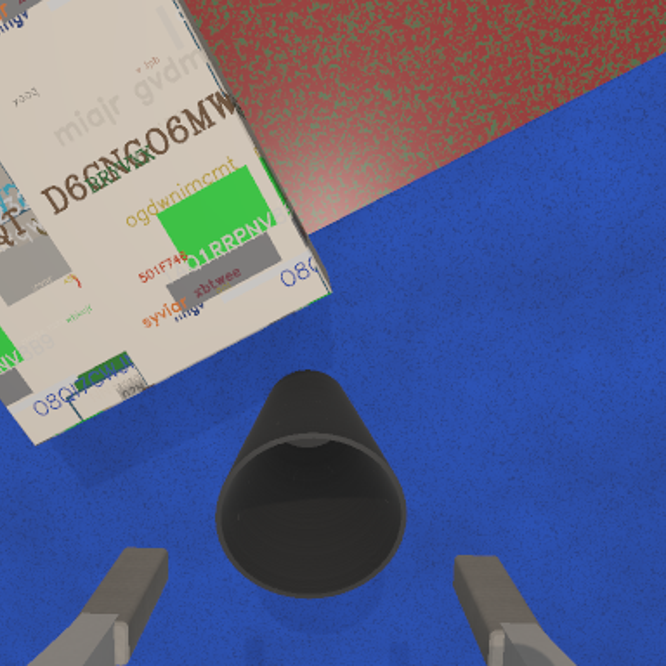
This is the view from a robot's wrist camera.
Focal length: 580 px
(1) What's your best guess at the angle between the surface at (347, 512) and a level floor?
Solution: 82 deg
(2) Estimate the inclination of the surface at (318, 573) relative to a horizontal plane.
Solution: 83 deg
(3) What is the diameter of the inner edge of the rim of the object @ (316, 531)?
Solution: 2.3 in
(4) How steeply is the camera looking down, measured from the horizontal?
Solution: 73 deg
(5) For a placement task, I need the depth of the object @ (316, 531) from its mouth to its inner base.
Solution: 3.3 in
